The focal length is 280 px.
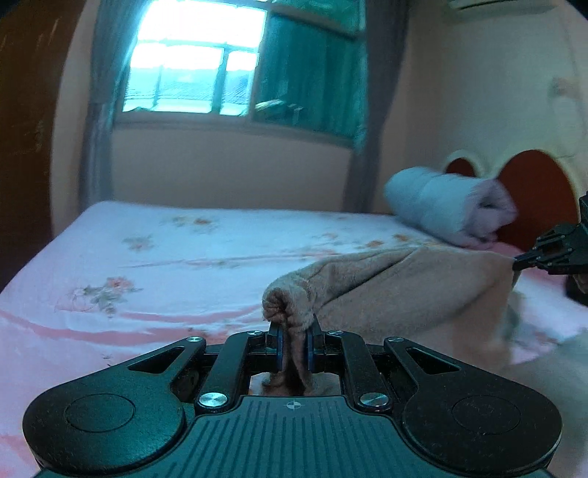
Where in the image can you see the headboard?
(533,191)

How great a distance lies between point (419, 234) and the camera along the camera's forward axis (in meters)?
1.098

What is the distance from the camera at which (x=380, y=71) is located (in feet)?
4.982

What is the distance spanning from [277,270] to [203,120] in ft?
3.903

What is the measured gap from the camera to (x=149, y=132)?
123.1 centimetres

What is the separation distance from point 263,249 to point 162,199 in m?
0.998

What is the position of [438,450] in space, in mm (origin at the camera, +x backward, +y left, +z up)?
(-39, -29, -39)

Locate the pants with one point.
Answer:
[404,287]

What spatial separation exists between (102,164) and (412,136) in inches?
81.69

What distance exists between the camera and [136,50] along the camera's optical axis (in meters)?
1.088

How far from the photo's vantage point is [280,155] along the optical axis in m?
1.582

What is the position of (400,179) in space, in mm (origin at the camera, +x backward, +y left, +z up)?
(-1306, -557, 393)

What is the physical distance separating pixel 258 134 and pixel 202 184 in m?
0.430

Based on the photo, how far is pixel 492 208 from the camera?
3.326 ft

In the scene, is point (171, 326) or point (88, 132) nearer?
point (171, 326)

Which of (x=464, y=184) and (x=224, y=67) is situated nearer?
(x=464, y=184)

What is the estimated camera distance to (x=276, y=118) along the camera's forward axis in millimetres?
1556

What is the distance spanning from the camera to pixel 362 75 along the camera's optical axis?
1543mm

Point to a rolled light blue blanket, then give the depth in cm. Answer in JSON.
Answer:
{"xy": [441, 202], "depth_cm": 104.7}
